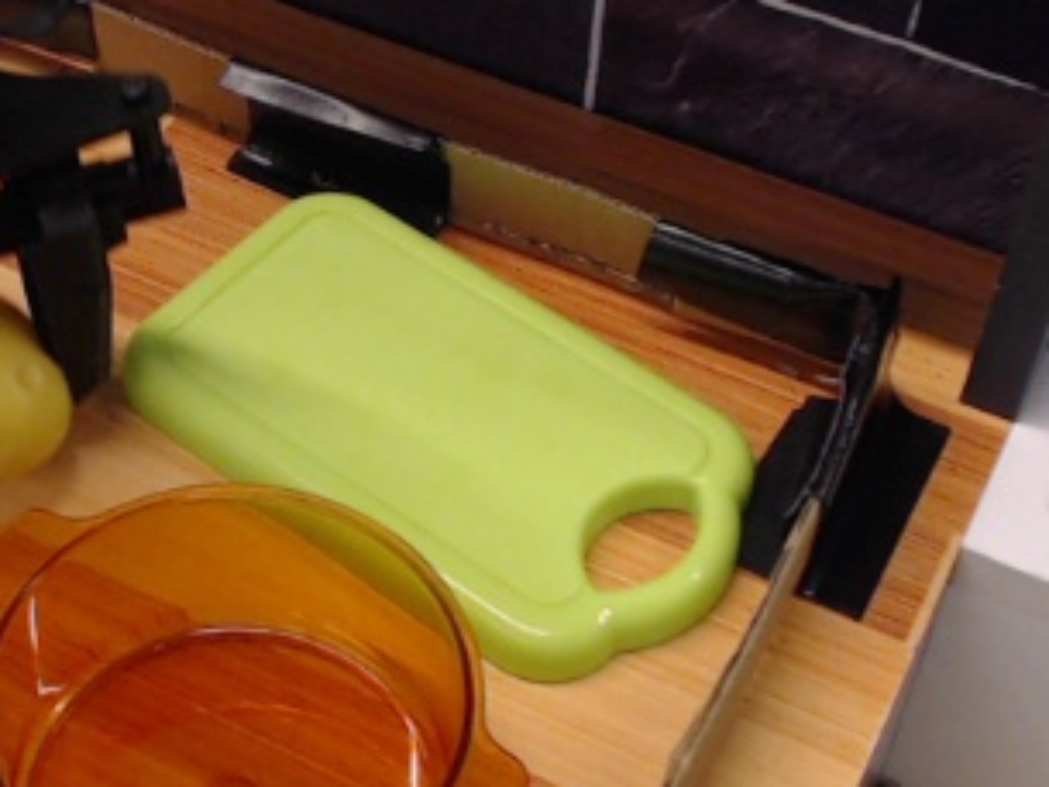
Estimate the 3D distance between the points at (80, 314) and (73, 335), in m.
0.006
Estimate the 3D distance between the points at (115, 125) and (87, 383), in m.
0.064
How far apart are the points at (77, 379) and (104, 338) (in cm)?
1.3
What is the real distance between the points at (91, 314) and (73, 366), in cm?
1.5
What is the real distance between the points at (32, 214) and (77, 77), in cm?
2.8
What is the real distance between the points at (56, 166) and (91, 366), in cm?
4.7
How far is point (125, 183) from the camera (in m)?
0.406
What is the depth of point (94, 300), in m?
0.412
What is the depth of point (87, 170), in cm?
40.0
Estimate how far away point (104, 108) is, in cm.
39.5
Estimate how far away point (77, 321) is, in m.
0.415
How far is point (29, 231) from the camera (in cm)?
40.0
